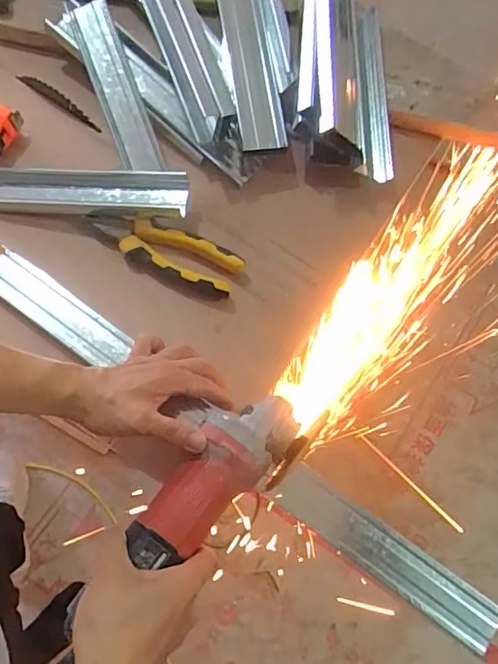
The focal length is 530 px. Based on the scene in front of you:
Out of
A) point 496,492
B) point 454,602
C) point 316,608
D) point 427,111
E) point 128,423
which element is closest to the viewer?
point 128,423

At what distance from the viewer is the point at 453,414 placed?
1.345m

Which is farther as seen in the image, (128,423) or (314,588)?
(314,588)

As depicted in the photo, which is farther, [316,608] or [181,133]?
[316,608]

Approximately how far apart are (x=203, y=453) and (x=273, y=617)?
88.1 cm

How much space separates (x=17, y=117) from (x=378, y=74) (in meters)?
0.434

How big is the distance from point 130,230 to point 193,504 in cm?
31.3

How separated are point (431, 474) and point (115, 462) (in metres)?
0.762

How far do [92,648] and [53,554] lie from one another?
0.930 meters

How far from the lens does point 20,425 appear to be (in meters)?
1.241

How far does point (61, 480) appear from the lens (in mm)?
1213

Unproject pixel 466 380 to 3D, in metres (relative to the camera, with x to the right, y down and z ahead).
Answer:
(0.551, 0.127, 1.385)

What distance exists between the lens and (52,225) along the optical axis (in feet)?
1.965

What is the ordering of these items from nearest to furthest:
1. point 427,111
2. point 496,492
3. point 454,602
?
1. point 454,602
2. point 427,111
3. point 496,492

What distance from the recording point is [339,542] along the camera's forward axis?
0.502m

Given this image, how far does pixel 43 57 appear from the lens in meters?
0.673

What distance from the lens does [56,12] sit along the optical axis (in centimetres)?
65.4

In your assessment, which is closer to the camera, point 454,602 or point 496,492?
point 454,602

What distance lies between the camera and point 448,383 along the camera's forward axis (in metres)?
1.350

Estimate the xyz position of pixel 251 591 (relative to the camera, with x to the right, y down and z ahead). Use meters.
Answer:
(0.005, 0.582, 1.161)

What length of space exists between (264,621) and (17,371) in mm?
984

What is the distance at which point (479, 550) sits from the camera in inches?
48.69

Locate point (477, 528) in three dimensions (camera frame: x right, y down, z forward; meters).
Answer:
(0.533, 0.462, 1.257)
